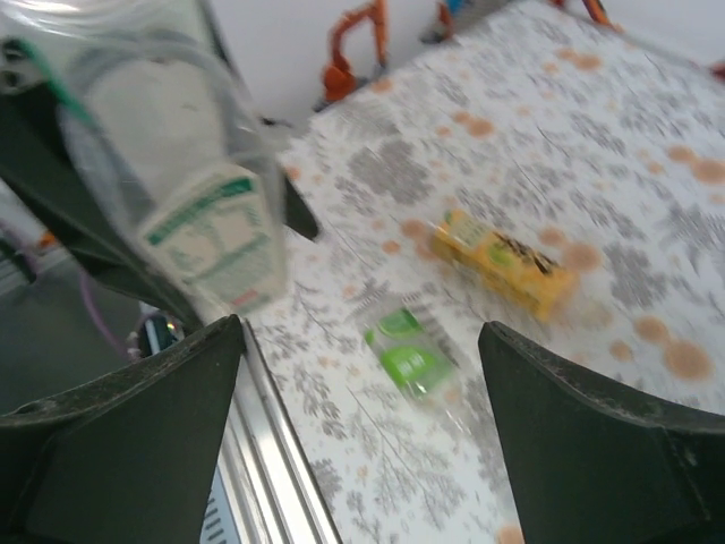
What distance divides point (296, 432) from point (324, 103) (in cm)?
62.3

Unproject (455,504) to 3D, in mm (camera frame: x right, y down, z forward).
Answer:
(85, 218, 411)

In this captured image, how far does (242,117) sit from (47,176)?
8.3 cm

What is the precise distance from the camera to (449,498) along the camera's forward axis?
1.363 ft

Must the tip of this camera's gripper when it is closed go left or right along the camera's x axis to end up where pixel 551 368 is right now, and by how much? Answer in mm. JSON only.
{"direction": "right", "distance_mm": 43}

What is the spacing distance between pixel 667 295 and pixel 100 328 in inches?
28.58

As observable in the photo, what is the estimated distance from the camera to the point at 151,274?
0.176 m

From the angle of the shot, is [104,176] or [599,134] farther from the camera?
[599,134]

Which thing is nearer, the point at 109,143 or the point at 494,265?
the point at 109,143

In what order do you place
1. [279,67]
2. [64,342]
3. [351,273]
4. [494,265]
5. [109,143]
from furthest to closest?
[279,67] → [64,342] → [351,273] → [494,265] → [109,143]

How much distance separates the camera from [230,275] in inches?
7.01

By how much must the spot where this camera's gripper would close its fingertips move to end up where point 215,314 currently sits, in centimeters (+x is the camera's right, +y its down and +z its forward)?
(-6.3, 0.0, 4.3)

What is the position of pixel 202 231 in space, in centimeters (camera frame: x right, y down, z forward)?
(-5.6, -1.3, 15.3)

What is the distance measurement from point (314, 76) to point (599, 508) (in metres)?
0.844

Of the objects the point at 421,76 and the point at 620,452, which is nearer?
the point at 620,452

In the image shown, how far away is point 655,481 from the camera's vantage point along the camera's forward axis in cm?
6.0

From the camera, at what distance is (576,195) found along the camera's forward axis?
0.560 meters

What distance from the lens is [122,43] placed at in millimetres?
124

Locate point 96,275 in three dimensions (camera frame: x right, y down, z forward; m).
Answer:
(-0.127, 0.003, 0.209)

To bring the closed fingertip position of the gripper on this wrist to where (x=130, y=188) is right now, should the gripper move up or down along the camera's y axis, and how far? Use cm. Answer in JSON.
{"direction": "up", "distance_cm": 4.5}

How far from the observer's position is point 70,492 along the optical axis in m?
0.064

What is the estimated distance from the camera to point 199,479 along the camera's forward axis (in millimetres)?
113

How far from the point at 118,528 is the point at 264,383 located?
0.467m

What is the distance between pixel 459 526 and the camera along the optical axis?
1.316 feet

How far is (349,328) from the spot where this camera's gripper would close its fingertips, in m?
0.395

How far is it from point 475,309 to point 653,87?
0.429 meters

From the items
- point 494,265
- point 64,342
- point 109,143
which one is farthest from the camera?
point 64,342
